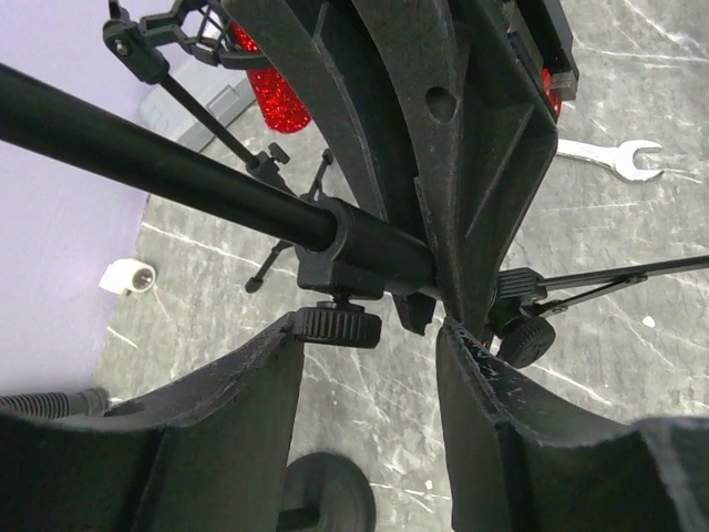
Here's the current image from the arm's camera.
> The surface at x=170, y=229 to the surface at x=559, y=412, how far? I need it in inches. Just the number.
26.1
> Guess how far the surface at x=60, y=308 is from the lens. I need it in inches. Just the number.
23.8
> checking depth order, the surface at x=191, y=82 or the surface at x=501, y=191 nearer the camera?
surface at x=501, y=191
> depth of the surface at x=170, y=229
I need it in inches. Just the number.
26.4
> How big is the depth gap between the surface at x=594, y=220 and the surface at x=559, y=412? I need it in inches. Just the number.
14.9
